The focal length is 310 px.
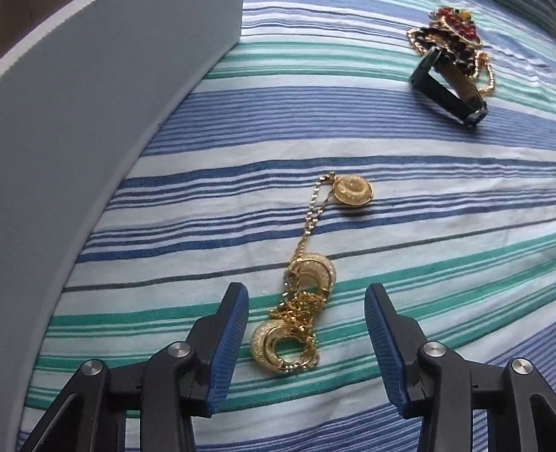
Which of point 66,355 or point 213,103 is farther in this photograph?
point 213,103

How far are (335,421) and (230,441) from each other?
46mm

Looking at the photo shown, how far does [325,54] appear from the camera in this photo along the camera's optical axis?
0.728 feet

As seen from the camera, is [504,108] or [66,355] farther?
[504,108]

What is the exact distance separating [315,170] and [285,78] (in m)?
0.09

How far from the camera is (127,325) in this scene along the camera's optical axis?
123 mm

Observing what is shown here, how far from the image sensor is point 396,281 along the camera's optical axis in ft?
0.47

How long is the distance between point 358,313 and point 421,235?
0.06 m

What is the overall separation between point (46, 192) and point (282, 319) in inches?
4.56

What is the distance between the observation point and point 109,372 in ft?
0.23

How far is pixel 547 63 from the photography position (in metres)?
0.33

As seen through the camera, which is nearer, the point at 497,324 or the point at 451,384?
the point at 451,384

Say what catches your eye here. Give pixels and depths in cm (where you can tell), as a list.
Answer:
- open white box [58,107]: 8.9 cm
- round pendant [352,193]: 15.9 cm
- gold necklace [302,316]
- striped bed sheet [480,231]: 16.1 cm

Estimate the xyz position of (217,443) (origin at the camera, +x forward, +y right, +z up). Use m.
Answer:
(0.104, -0.028, -0.093)

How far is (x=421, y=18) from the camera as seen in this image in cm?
29.4

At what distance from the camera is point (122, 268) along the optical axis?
0.441ft

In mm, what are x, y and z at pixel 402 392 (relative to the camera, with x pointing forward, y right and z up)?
(67, 31, -44)

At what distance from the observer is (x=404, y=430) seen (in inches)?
4.34
